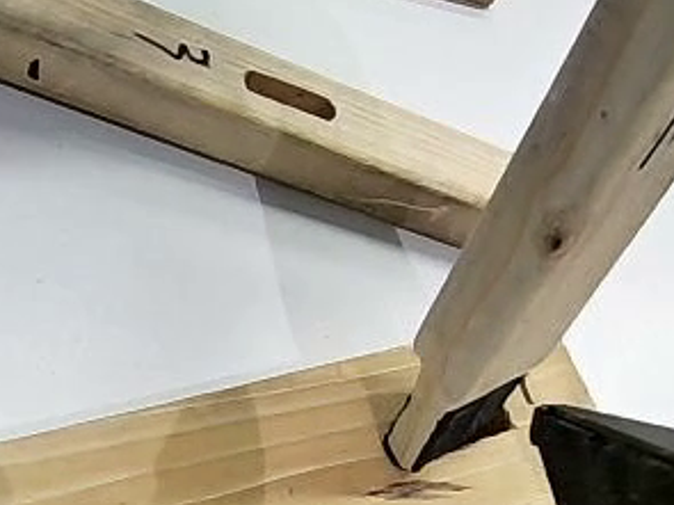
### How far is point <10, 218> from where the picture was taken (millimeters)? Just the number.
194

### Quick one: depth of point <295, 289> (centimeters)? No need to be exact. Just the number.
23

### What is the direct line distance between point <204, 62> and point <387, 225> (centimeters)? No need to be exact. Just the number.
8

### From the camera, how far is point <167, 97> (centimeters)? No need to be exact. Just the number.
22

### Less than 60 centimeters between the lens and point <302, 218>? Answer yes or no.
Yes

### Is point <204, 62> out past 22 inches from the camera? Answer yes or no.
No

